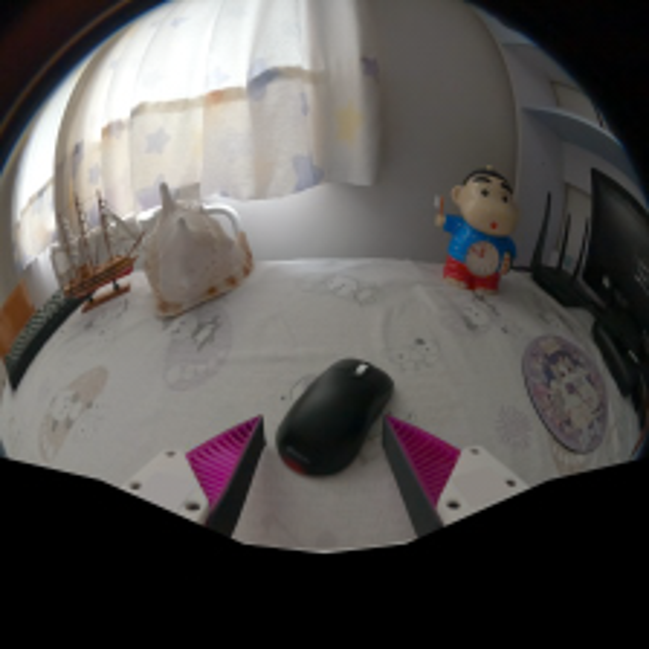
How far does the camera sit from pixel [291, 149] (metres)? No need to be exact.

0.44

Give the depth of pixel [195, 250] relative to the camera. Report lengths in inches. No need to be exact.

12

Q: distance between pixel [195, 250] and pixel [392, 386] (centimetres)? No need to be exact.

30

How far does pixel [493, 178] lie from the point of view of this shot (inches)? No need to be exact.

11

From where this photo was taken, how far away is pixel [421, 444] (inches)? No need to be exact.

4

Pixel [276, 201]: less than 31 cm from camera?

no

